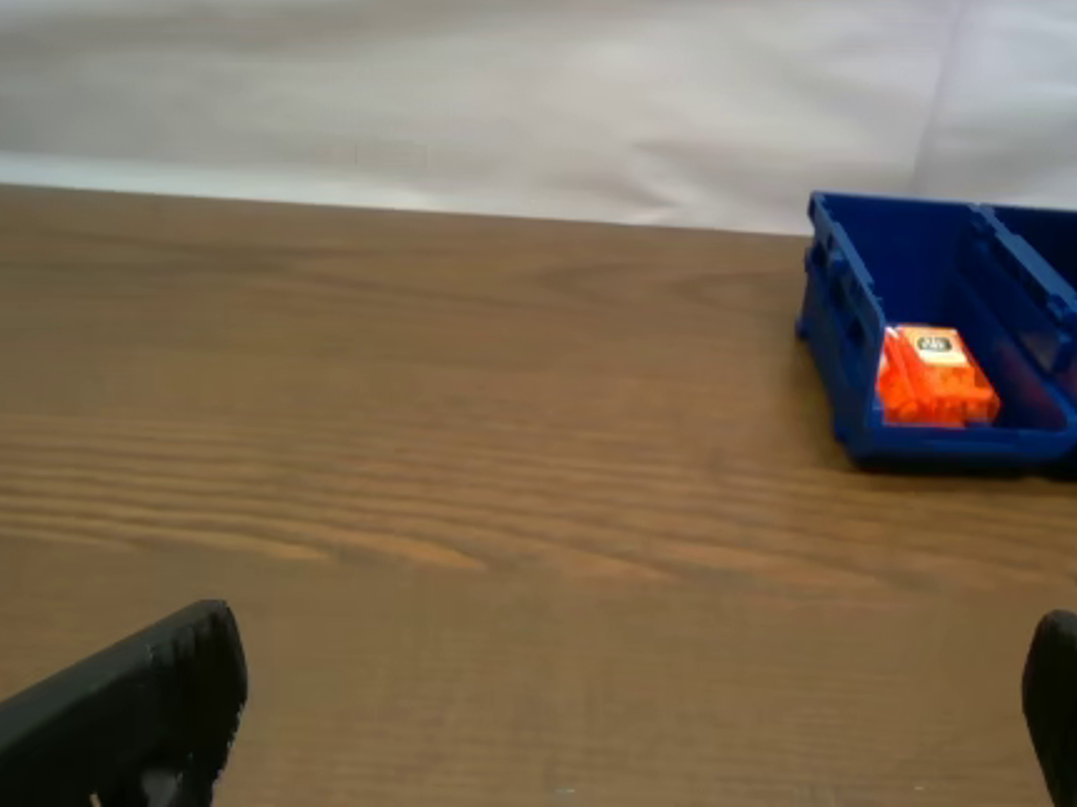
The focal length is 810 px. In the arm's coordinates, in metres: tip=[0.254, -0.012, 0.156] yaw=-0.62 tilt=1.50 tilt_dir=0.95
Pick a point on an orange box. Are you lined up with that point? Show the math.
Orange box: at (938, 393)
Spot straight below the gripper: below the image
Error right in the image ≈ 0.141 m
Error up in the image ≈ 0.258 m
Image right, in the arm's axes = (cos(yaw), sin(yaw)) = (cos(-0.62), sin(-0.62)) = (0.814, -0.581)
Image up, in the arm's axes = (-sin(yaw), cos(yaw)) = (0.581, 0.814)
Move = error right × image right + error up × image up = 0.141 × (0.814, -0.581) + 0.258 × (0.581, 0.814) = (0.265, 0.128) m
Goal = tip + move = (0.254, -0.012) + (0.265, 0.128) = (0.519, 0.116) m
Distance to move = √(0.265² + 0.128²) = 0.294 m
Lined up (within 0.02 m)? 0.294 ≥ 0.02, so no
